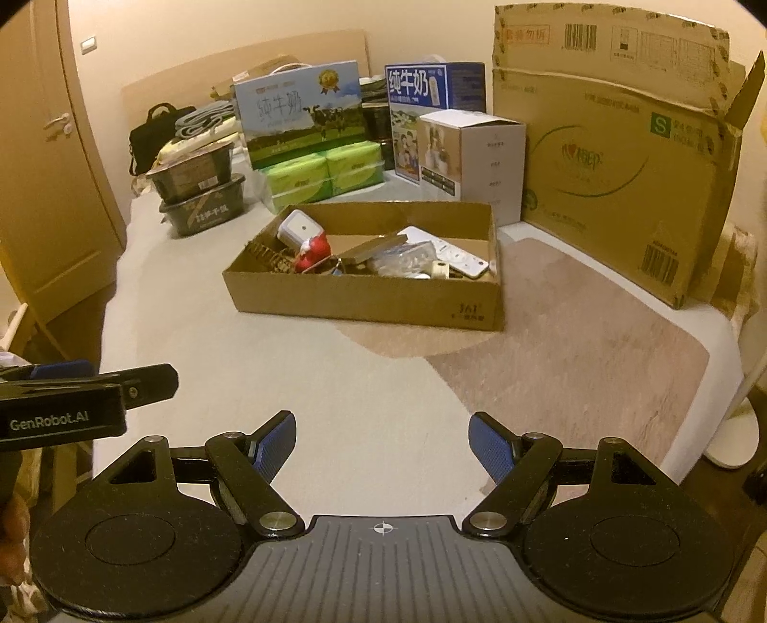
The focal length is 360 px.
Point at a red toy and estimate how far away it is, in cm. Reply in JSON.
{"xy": [315, 249], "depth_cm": 48.4}
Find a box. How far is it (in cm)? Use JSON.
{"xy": [470, 154], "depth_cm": 46.6}
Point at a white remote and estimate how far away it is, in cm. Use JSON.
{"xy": [461, 260], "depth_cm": 47.5}
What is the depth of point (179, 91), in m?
1.202
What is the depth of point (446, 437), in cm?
30.1
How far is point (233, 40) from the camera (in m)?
1.203
